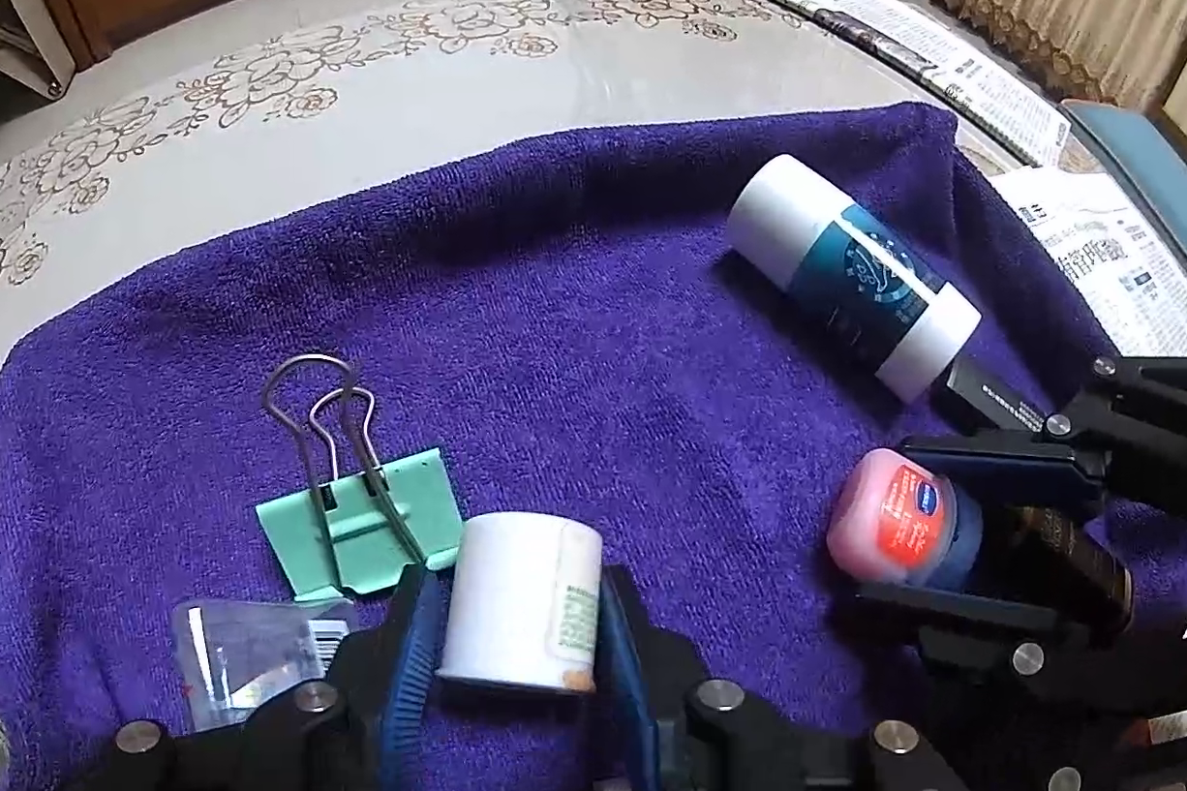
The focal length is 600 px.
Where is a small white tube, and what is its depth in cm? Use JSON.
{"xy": [519, 597], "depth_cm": 9.8}
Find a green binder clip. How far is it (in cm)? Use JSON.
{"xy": [356, 524], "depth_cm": 11.9}
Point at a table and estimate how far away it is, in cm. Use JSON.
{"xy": [370, 80], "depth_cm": 23.7}
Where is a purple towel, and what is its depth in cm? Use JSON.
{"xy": [574, 301], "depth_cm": 16.4}
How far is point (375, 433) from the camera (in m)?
0.145
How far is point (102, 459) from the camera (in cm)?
12.8
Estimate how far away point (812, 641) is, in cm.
12.0
